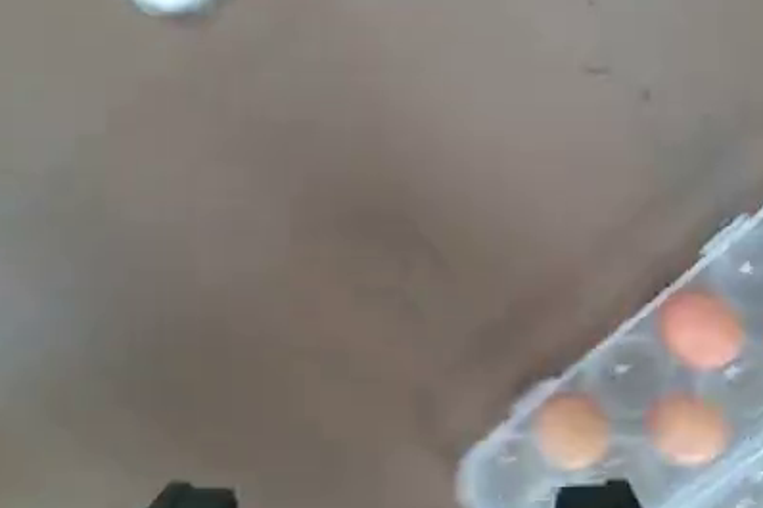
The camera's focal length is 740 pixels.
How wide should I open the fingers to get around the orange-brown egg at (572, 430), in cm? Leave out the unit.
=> 4.4
